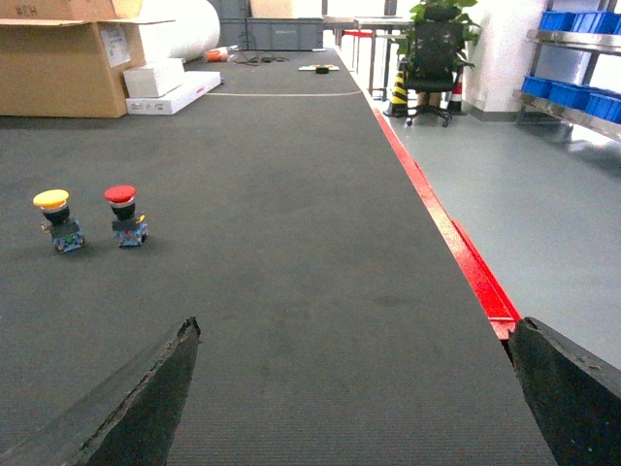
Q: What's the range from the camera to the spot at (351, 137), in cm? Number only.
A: 99.1
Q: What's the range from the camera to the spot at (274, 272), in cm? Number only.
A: 48.9
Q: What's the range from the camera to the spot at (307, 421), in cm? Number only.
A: 31.7
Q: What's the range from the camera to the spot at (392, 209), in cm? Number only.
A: 64.9
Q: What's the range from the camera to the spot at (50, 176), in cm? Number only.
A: 76.3
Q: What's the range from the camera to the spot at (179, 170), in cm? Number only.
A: 79.3
